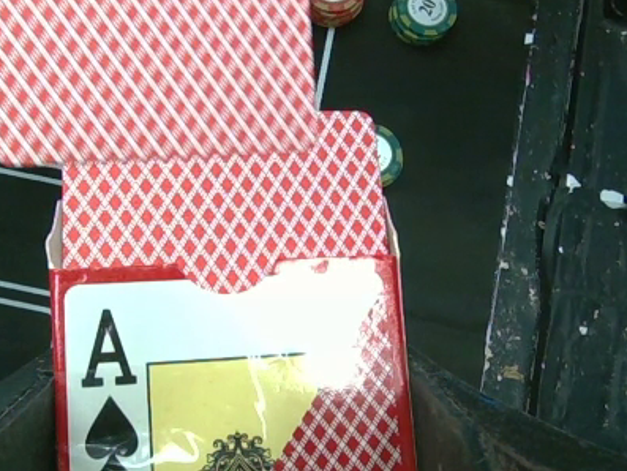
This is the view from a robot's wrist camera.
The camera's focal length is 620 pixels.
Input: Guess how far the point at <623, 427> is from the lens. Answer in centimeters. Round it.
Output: approximately 39 cm
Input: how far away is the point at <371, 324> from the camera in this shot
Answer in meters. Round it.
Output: approximately 0.11 m
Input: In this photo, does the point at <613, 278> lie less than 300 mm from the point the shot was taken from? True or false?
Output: false
